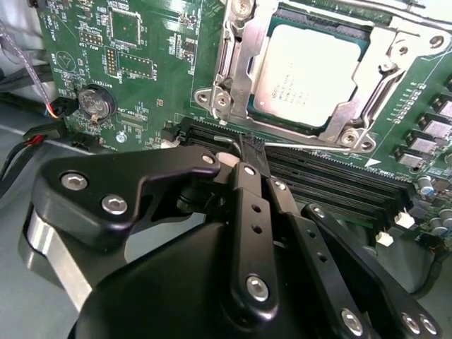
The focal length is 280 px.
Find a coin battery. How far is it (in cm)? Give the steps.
Pixel: (96, 102)
Edges: (85, 88), (108, 117)
Span in pixels = √((108 - 85)² + (117 - 88)²) = 37 px
Actual span ≈ 2.1 cm
Depth = focal length · actual span / span in pixels = 280 · 2.1 / 37 = 15.9 cm
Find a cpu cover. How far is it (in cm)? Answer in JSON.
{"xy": [236, 67], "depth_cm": 13.5}
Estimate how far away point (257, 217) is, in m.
0.093
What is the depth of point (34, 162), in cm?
18.5
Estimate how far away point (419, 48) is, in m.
0.116
